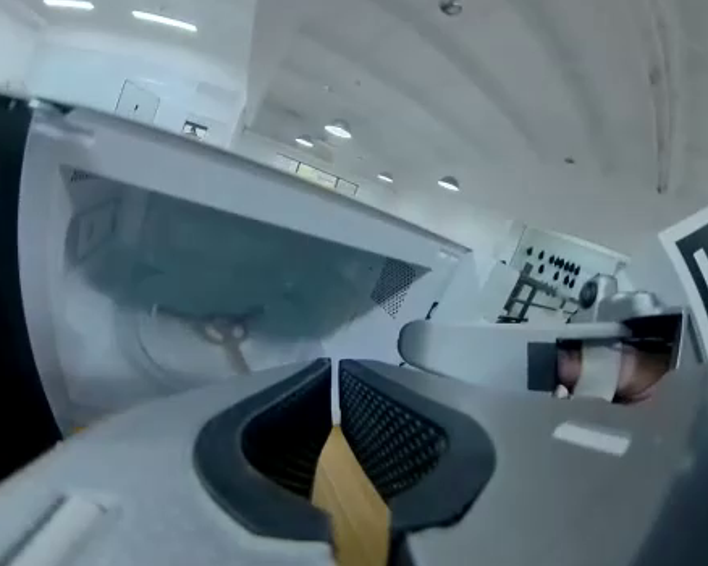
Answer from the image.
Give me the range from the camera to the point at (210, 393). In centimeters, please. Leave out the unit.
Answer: 7.3
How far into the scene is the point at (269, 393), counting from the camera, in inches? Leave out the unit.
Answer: 3.1
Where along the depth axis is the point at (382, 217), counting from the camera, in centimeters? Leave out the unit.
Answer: 16.4
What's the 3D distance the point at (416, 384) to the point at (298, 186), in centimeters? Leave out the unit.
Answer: 11.2
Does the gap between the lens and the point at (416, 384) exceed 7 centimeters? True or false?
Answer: True
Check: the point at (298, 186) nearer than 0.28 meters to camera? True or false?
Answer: True
